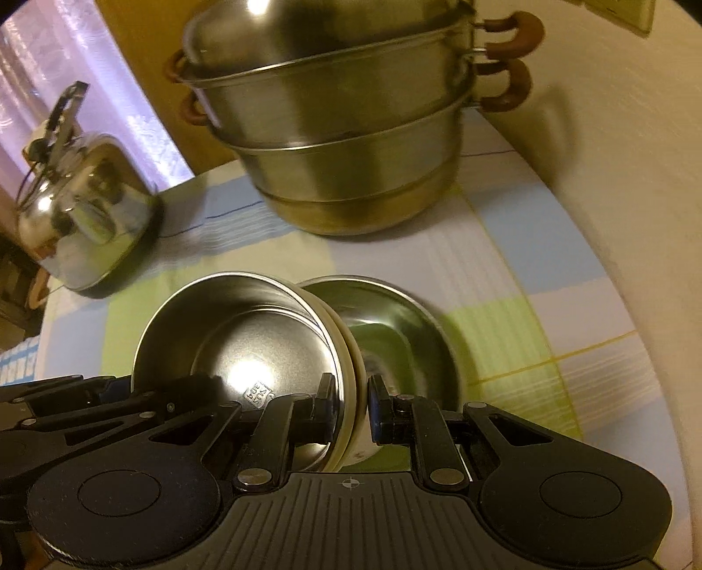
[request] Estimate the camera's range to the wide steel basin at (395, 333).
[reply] About 27.9 cm.
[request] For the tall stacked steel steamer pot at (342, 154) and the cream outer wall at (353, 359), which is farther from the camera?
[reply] The tall stacked steel steamer pot.
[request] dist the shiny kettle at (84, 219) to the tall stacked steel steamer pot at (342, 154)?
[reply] About 28.9 cm.
